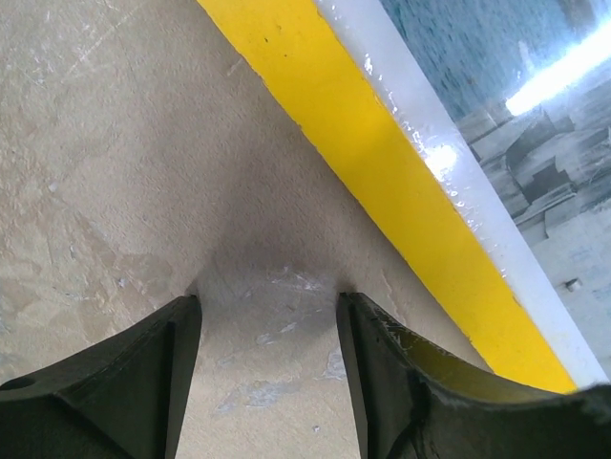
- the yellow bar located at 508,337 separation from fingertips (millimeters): 79
